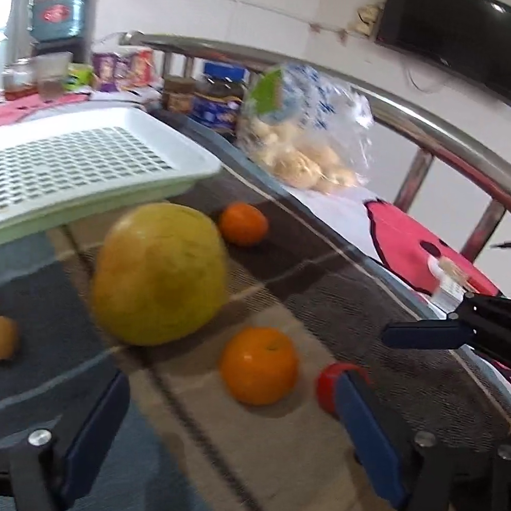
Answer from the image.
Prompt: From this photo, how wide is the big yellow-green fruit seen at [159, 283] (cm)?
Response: 6.7 cm.

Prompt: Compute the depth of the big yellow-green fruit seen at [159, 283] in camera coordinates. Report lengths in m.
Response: 0.140 m.

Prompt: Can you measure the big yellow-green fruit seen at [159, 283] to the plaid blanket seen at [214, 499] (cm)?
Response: 10.4 cm.

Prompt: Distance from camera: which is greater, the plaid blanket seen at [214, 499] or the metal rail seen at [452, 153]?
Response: The metal rail.

